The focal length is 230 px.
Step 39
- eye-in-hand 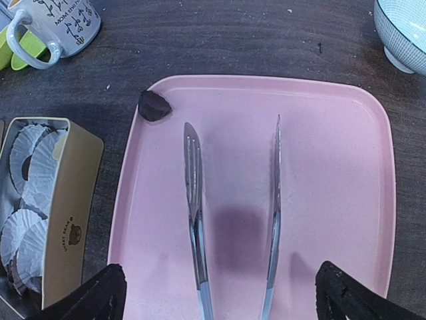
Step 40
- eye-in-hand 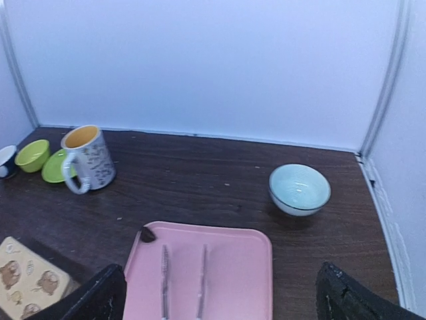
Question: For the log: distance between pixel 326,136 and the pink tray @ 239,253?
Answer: 15.9 inches

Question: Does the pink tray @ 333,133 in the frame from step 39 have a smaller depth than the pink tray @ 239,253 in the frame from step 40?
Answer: yep

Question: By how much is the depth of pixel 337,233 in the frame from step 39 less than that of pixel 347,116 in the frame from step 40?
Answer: 14.4 inches

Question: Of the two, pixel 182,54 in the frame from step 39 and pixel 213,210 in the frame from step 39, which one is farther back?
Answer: pixel 182,54 in the frame from step 39

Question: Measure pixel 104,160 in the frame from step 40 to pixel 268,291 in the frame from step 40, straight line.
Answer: 15.5 inches

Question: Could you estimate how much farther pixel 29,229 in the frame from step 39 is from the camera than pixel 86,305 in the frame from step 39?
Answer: 4.0 inches

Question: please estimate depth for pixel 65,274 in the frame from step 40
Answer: 9.8 inches

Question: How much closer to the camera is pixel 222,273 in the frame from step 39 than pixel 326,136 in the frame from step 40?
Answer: 16.0 inches

